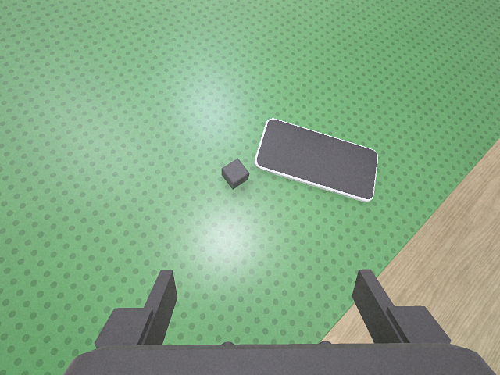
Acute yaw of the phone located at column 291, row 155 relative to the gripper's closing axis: 16 degrees
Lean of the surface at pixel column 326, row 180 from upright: 90 degrees
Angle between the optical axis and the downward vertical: 19 degrees
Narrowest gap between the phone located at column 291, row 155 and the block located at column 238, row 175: 18 mm
